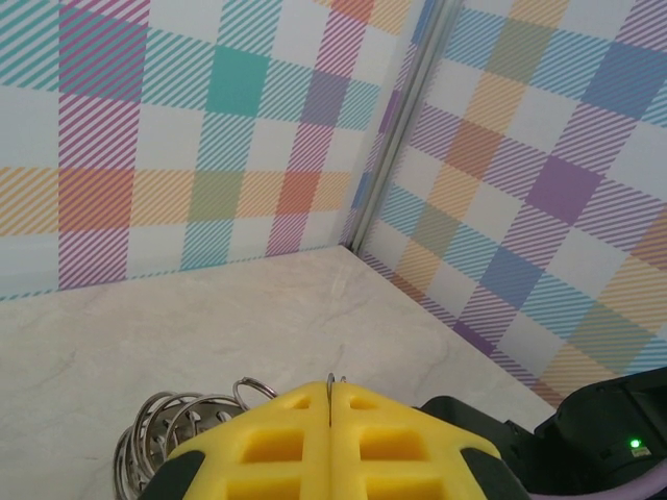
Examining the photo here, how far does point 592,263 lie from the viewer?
2.141 feet

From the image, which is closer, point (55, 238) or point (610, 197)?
point (55, 238)

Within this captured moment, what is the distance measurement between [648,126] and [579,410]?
550 millimetres

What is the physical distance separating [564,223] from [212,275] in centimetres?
59.1

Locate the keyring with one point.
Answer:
(172, 430)

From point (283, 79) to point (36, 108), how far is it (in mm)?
332

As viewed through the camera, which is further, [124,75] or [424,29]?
[424,29]

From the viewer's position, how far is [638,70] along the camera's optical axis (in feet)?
1.912

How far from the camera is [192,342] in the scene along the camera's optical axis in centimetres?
53.4

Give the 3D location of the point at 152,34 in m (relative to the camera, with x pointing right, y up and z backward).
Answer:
(-0.206, 0.255, -0.477)

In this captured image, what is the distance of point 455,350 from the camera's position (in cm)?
70.3

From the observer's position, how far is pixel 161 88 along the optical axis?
1.686 ft

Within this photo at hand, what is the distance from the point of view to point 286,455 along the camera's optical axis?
72 millimetres

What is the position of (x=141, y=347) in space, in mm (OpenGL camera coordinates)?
(-229, -118, -501)

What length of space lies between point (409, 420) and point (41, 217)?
0.564 metres

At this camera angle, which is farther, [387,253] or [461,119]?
[387,253]

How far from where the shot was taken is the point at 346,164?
83.1cm

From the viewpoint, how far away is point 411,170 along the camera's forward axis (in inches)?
34.13
